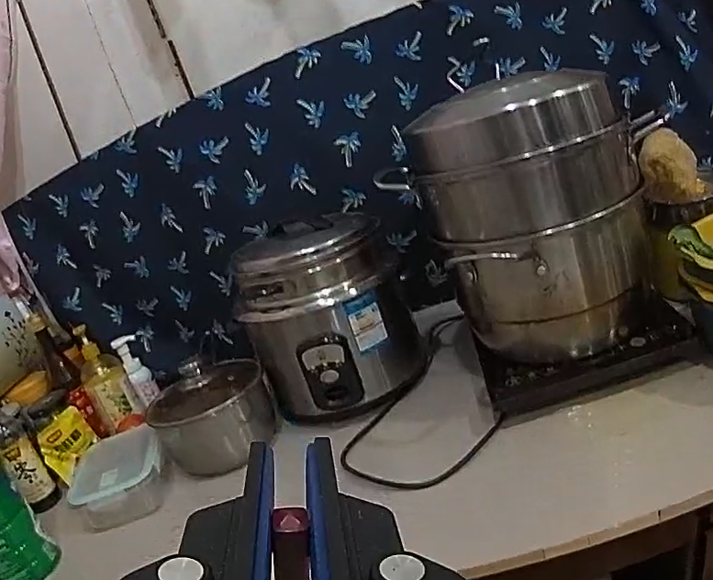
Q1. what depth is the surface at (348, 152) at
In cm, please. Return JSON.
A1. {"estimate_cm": 95.1}

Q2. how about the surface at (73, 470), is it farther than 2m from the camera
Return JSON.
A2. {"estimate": false}

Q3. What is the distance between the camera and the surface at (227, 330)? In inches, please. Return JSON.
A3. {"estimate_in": 44.0}

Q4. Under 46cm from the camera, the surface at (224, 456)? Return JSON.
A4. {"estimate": false}

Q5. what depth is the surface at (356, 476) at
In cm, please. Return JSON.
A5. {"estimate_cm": 66.7}

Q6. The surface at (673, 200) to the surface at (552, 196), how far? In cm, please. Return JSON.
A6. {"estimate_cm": 27.2}

